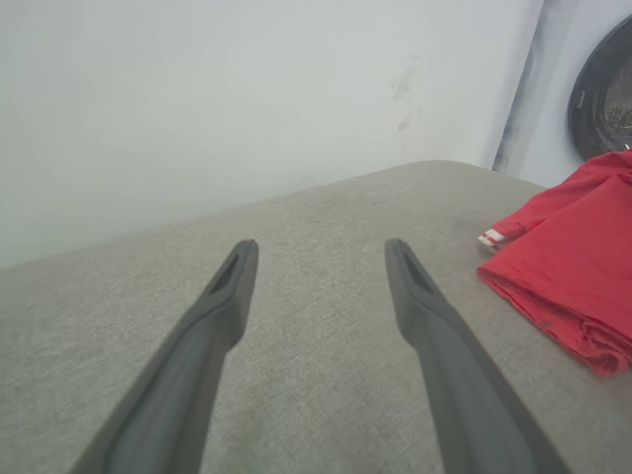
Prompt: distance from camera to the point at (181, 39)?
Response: 0.436m

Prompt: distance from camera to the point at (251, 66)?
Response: 0.504m

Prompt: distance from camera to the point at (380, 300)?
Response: 0.244m

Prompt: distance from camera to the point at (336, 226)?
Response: 0.345m

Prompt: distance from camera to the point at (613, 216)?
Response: 0.246m

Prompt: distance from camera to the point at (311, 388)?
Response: 0.182m

